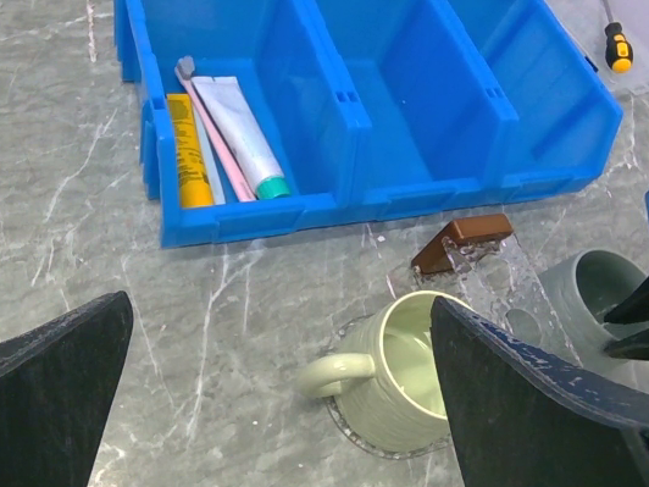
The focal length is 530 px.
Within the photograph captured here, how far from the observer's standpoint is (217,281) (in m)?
0.428

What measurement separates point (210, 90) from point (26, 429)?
45.2 centimetres

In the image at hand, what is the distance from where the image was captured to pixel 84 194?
0.427 m

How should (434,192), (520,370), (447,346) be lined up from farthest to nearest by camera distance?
(434,192), (447,346), (520,370)

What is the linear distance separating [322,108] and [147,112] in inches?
5.57

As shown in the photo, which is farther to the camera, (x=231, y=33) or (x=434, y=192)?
(x=231, y=33)

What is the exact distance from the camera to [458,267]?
43.6 centimetres

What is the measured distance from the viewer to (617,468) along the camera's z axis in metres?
0.063

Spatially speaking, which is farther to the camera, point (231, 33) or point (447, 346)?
point (231, 33)

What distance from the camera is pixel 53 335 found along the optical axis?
0.342ft

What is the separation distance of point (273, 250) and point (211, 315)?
82 mm

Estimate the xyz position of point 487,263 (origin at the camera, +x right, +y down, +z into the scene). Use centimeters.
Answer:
(14.4, 1.7, 47.2)

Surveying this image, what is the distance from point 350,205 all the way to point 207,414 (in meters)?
0.199

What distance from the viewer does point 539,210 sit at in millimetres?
594

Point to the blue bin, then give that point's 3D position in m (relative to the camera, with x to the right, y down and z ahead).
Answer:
[420,199], at (0.086, -0.039, 0.478)

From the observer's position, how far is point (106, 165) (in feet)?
1.468

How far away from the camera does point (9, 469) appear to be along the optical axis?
86 millimetres

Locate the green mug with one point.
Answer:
(395, 370)

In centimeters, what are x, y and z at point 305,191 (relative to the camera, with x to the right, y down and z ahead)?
(-1.7, -4.8, 48.1)
